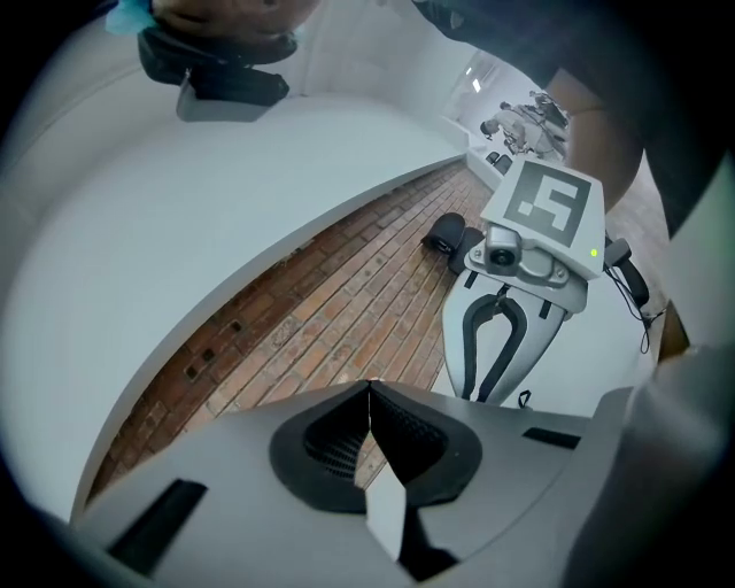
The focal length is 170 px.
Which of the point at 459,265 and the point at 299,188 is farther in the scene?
the point at 459,265

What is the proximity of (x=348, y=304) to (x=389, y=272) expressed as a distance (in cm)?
22.9

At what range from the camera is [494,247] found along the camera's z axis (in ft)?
0.328

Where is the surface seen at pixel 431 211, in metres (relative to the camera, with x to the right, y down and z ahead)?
(0.406, -0.533, 1.020)

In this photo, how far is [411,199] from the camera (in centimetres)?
98.9

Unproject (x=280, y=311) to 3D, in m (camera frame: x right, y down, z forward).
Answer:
(-0.265, 0.053, 0.494)

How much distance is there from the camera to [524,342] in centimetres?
9.7

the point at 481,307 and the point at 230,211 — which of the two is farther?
the point at 230,211

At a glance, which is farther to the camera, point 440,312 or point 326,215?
point 440,312

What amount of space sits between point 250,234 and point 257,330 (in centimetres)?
27.0

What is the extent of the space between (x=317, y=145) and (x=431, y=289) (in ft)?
2.913

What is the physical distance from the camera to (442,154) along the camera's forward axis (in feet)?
4.448

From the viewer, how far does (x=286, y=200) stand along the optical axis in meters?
0.490

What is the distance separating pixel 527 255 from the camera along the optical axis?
0.314 ft

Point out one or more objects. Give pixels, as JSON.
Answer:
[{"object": "curved white wall", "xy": [172, 231]}]

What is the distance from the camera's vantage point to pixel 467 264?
0.133 m

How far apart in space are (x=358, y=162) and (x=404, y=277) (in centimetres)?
60.0

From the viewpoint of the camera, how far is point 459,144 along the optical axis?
7.012 ft
